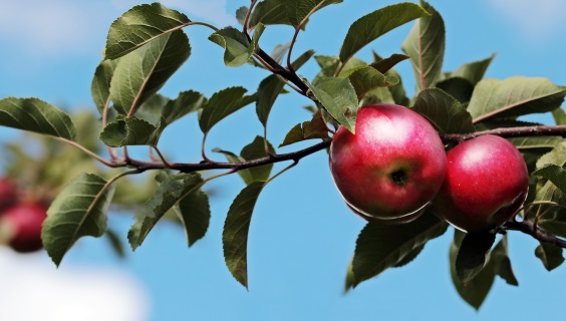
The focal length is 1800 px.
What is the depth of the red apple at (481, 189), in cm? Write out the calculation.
Edges: (481, 135), (481, 230)
Real span ≈ 5.9 cm
Span in pixels = 230 - 135 = 95 px
Distance = focal length × real span / span in pixels = 1800 × 5.9 / 95 = 111.8 cm
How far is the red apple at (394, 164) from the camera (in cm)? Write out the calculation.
Edges: (389, 103), (389, 223)
Real span ≈ 7.3 cm
Span in pixels = 223 - 103 = 120 px
Distance = focal length × real span / span in pixels = 1800 × 7.3 / 120 = 109.5 cm
